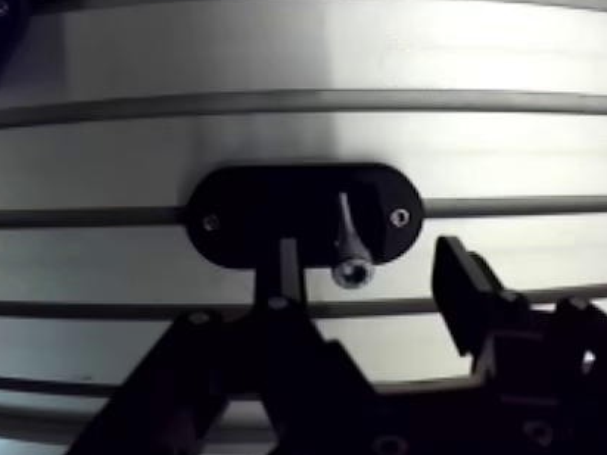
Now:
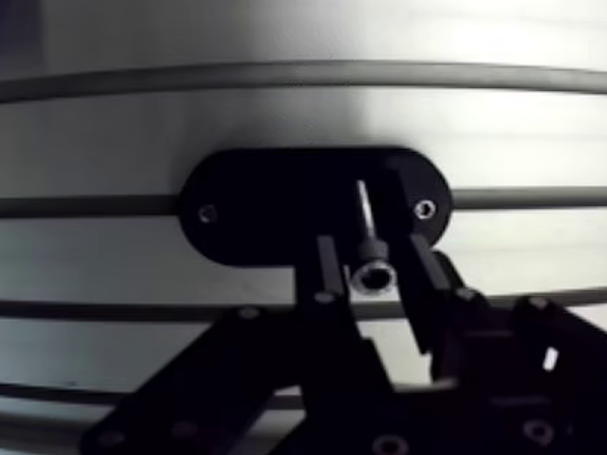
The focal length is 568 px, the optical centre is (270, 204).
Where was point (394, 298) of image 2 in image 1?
[375, 295]
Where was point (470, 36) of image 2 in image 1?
[438, 65]
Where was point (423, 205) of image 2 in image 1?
[398, 213]
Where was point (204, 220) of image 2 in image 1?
[207, 228]
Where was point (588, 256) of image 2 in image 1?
[552, 259]
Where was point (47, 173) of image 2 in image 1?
[69, 187]
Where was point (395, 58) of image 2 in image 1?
[372, 86]
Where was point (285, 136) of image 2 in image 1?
[277, 155]
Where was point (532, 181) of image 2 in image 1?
[497, 192]
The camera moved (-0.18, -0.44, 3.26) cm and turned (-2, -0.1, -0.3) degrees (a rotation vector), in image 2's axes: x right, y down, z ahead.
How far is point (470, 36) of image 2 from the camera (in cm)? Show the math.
In image 1: (438, 65)
Lens distortion: too large to triangulate
Depth by eye ≈ 19.6 cm
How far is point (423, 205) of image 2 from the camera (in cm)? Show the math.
In image 1: (398, 213)
Lens distortion: small
Without the rotation = (398, 213) rotated by (2, 0.1, 0.3) degrees = (399, 194)
Shift in x = 399 − 423 = -24 px
Pixels from centre = 399 − 270 = 129 px
Depth = (focal length × move right − pixels from centre × move ahead) / shift = (568 × (-0.18) − 129 × 3.26) / (-24) = (-102.24 − 420.54) / (-24) = -522.78 / (-24) = 21.8 cm
